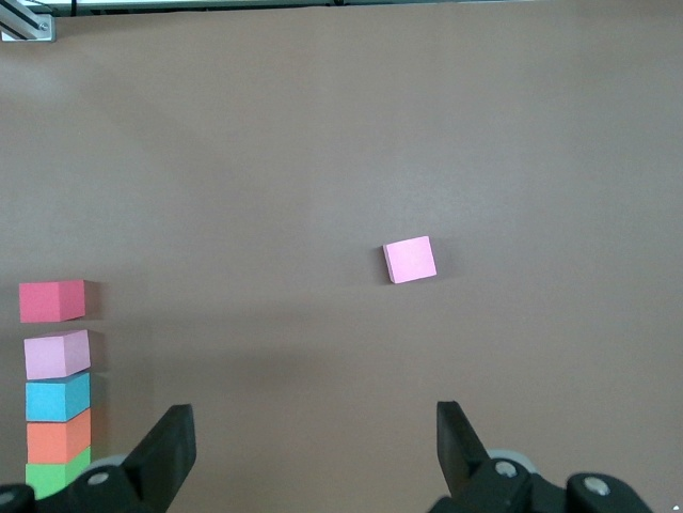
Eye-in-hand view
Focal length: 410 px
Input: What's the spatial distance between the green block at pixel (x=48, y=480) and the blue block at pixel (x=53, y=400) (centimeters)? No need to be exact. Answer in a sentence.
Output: A straight line from the green block at pixel (x=48, y=480) to the blue block at pixel (x=53, y=400) would be 12 cm long.
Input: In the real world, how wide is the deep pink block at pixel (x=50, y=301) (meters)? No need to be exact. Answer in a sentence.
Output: A gripper closing on the deep pink block at pixel (x=50, y=301) needs an opening of about 0.06 m.
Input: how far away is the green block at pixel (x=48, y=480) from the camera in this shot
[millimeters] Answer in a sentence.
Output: The z-distance from the camera to the green block at pixel (x=48, y=480) is 617 mm.
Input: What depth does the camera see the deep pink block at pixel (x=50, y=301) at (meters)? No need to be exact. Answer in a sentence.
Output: The z-distance from the camera to the deep pink block at pixel (x=50, y=301) is 0.61 m.
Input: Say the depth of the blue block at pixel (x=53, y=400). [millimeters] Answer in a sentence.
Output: The z-distance from the camera to the blue block at pixel (x=53, y=400) is 615 mm.
